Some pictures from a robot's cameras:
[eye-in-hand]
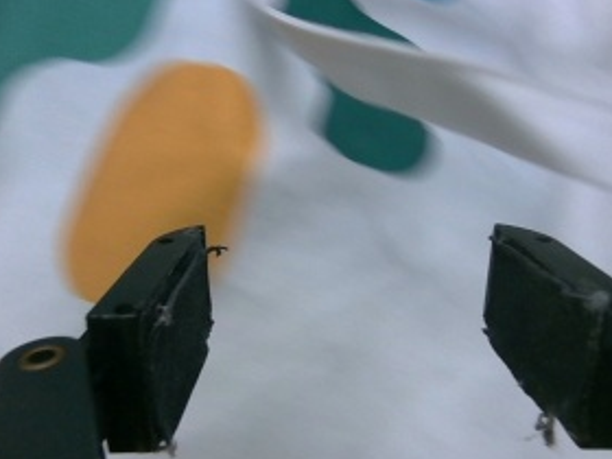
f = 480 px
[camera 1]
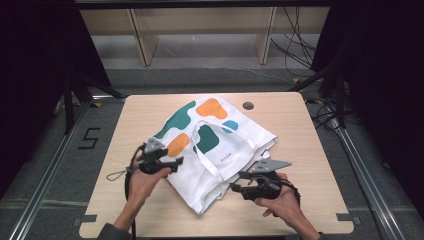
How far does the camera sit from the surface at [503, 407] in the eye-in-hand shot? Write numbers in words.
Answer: Eighteen centimetres.
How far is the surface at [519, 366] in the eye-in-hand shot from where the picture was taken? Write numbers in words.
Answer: Eight centimetres.
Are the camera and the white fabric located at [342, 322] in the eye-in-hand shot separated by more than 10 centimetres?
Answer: Yes.
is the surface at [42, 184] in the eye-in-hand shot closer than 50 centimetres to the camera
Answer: Yes.
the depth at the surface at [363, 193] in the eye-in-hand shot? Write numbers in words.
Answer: Twenty-four centimetres.
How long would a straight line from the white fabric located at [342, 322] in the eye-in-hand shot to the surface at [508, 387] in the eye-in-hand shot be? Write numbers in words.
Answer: Seven centimetres.
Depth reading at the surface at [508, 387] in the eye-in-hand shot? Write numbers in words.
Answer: Nineteen centimetres.
